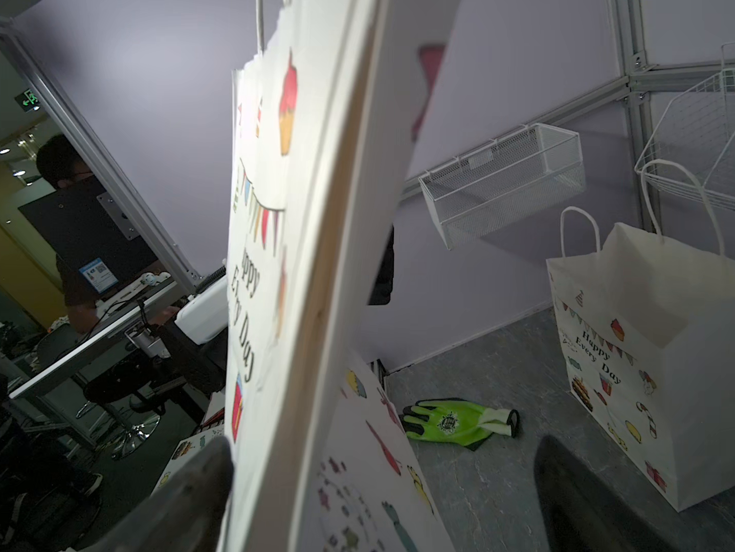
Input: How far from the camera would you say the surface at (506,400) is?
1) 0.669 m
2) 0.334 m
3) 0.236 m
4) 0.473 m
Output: 1) 0.669 m
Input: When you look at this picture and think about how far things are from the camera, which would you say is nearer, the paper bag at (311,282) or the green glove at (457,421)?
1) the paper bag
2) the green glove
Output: 1) the paper bag
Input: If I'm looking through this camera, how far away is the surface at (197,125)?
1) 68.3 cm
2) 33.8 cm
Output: 1) 68.3 cm
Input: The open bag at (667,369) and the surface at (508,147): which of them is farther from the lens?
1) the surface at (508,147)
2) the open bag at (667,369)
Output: 1) the surface at (508,147)
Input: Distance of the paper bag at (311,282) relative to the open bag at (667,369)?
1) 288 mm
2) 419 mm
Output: 2) 419 mm
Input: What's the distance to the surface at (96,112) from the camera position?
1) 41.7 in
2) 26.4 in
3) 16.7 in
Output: 2) 26.4 in
